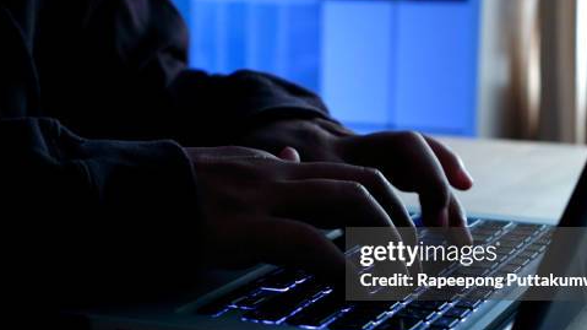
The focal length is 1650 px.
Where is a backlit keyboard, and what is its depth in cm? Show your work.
Position in the image: (384, 315)
Edge pixels: (200, 313), (545, 247)
Size in the image = √((545 - 200)² + (313 - 247)²) = 351 px
Real size ≈ 20.5 cm
Distance from the camera = focal length · real size / size in the image = 1650 · 20.5 / 351 = 96.4 cm
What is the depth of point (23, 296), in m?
0.966
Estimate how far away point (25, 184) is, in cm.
97.0
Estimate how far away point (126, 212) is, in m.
0.980
